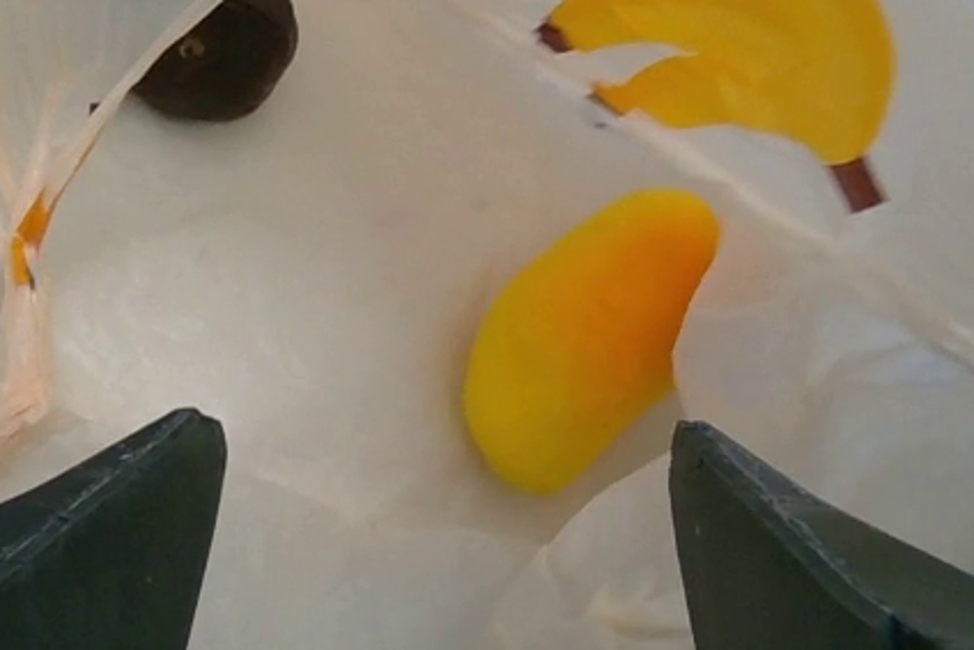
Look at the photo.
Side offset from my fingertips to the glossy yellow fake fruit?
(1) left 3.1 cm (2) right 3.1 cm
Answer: (2) right 3.1 cm
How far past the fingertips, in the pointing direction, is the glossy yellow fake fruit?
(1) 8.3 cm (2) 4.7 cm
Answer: (1) 8.3 cm
